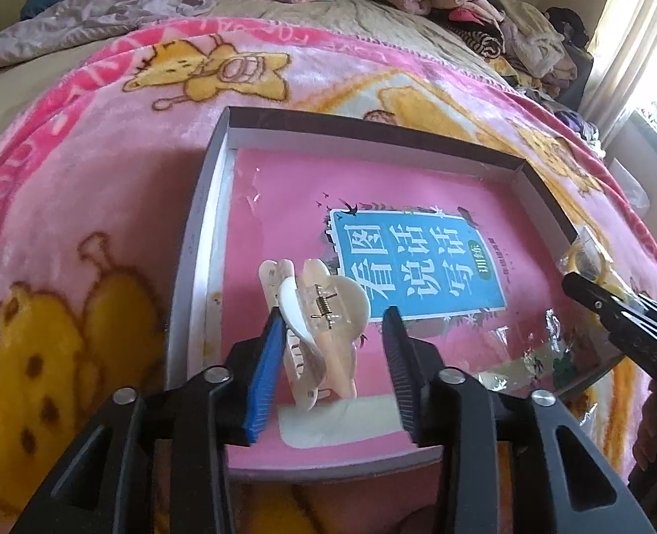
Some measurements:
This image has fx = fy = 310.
Input: What depth would a depth sensor at the camera report for pixel column 381, row 231 (centimeters)?
Output: 21.0 cm
Input: Check which of pixel column 388, row 8 and pixel column 495, row 210 is farther from the camera.
Output: pixel column 388, row 8
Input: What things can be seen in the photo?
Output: Gripper jaws, claw clip, shallow box, patterned blanket, clothes, curtain
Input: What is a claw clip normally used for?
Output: It is used to hold hair in place.
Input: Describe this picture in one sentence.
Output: Black gripper jaws reach toward a cream claw clip in a shallow pink-bottomed box, which rests on a pink blanket with yellow cartoon animals.
Input: How far off is the shallow box at column 211, row 202 from whoever took this picture (centimeters)?
Output: 17.9 cm
